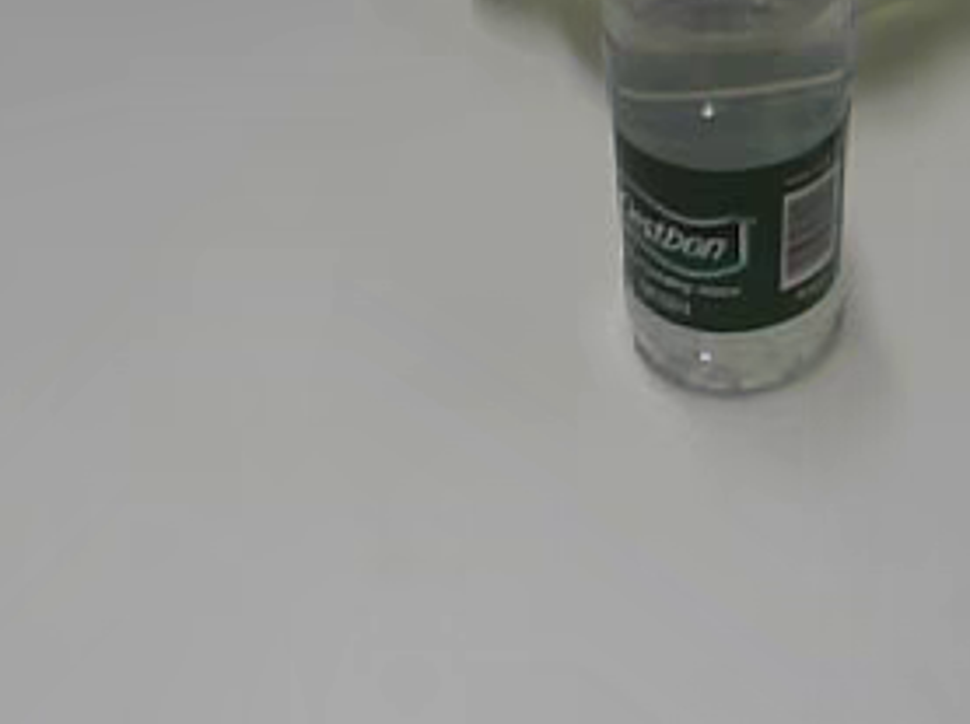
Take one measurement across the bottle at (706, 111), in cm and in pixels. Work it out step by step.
Real size: about 5.4 cm
Edge pixels: (614, 111), (845, 111)
Size in the image = 845 - 614 = 231 px
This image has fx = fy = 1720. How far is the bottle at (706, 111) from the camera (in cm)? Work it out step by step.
Depth = focal length * real size / size in the image = 1720 * 5.4 / 231 = 40.2 cm
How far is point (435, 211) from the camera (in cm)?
52.0
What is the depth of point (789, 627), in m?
0.416
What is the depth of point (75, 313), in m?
0.504
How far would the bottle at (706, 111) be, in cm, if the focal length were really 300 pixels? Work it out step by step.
Depth = focal length * real size / size in the image = 300 * 5.4 / 231 = 7.0 cm
